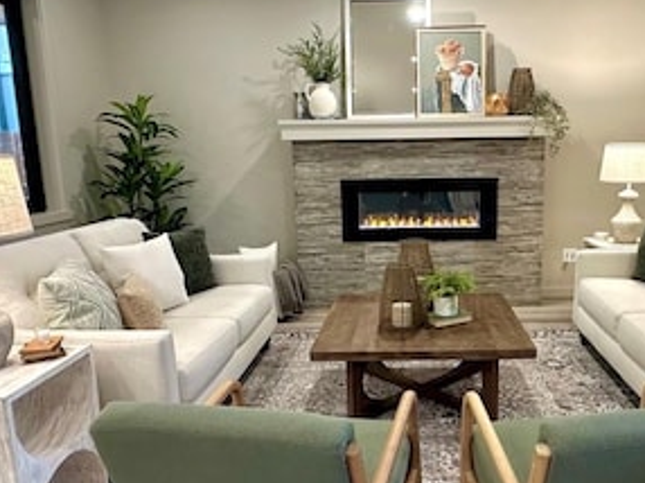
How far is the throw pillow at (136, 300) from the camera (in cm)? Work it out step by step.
Edges: (138, 277), (138, 330)
Real size ≈ 23.5 cm
Apparent size = 330 - 277 = 53 px
Focal length ≈ 560 px
Distance from the camera = focal length · real size / apparent size = 560 · 23.5 / 53 = 248.3 cm
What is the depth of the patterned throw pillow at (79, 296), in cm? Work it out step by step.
Edges: (34, 297), (116, 297)
Real size ≈ 33.4 cm
Apparent size = 116 - 34 = 82 px
Distance from the camera = focal length · real size / apparent size = 560 · 33.4 / 82 = 228.1 cm
